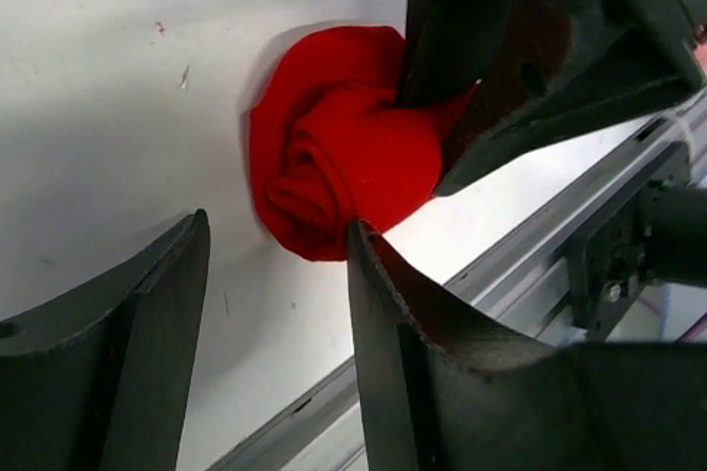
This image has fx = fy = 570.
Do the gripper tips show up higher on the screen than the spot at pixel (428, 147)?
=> no
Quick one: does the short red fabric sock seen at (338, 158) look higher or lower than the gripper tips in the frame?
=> higher
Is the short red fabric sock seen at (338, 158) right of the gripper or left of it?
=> right
